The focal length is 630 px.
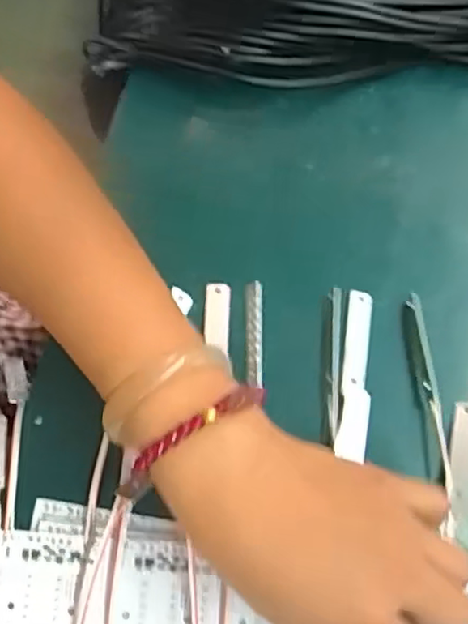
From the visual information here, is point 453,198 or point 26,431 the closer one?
point 26,431

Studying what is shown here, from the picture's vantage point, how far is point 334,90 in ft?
1.308

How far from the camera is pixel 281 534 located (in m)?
0.226

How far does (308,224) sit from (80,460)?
0.191m

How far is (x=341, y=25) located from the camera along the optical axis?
0.394 m

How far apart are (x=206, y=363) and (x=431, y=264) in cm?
16.9

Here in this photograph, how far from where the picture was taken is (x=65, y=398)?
0.343 m

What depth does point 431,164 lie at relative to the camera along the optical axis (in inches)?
15.26

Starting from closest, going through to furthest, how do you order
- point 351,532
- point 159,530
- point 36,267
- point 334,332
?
point 351,532
point 36,267
point 159,530
point 334,332

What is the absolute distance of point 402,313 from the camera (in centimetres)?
35.4

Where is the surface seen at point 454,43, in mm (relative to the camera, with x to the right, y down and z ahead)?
(127, -152, 399)

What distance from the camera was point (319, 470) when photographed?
24.8 centimetres

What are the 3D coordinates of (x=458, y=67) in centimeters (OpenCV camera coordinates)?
(13.1, -14.0, 40.4)

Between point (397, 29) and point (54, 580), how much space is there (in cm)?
35.8

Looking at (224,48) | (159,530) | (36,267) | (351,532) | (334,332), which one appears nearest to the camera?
(351,532)

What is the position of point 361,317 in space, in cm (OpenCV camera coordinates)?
(7.0, 0.4, 35.4)

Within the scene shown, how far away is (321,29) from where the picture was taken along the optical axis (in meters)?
0.392

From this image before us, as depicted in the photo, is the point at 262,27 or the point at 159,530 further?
the point at 262,27

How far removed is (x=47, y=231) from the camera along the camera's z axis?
0.914 ft

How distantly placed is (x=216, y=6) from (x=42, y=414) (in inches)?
9.80

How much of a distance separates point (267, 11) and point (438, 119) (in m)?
0.116

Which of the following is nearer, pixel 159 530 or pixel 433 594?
pixel 433 594
